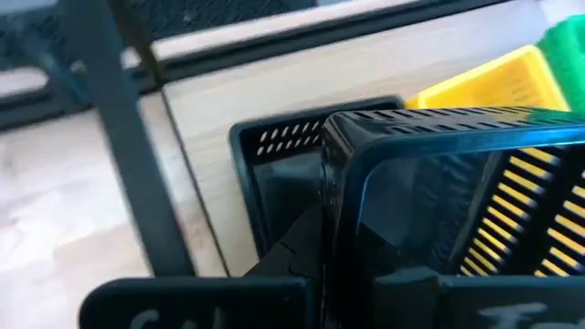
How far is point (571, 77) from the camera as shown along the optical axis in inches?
9.10

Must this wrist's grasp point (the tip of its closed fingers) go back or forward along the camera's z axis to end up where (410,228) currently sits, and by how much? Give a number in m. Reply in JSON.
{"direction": "forward", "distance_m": 0.027}

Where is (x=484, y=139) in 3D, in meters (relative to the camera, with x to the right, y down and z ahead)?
(0.046, -0.007, 0.071)

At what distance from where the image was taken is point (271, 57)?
26.7cm

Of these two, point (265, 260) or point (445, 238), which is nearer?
point (265, 260)

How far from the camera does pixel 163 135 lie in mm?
248

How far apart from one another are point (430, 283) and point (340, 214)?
0.121 feet

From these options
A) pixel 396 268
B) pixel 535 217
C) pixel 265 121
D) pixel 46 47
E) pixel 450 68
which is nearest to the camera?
pixel 396 268

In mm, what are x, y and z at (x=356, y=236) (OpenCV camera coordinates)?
(16, 18, 76)

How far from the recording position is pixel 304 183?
0.231m

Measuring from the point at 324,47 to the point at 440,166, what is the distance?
7.50 inches

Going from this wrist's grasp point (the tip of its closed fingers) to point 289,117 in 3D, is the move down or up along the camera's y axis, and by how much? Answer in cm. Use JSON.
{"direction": "up", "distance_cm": 4.8}

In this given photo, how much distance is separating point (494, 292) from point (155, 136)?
0.845 ft

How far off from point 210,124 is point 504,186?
0.196m

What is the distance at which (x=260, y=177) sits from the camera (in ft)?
0.734

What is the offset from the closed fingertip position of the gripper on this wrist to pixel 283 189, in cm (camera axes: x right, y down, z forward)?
(-1.9, -0.2, 11.8)

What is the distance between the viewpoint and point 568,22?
8.98 inches

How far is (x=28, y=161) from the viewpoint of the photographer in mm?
222

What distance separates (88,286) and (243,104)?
18.3 cm

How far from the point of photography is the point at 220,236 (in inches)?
8.84

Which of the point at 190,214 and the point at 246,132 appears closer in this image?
the point at 246,132

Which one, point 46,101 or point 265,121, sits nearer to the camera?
point 265,121

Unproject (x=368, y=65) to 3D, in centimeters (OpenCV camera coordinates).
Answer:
(7.0, -9.7, 28.0)

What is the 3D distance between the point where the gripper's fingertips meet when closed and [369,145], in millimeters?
48

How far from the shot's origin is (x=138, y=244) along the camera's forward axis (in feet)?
0.764

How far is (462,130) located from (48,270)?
0.916 feet

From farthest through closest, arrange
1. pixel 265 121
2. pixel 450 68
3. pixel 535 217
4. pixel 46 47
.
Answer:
pixel 450 68 → pixel 46 47 → pixel 265 121 → pixel 535 217
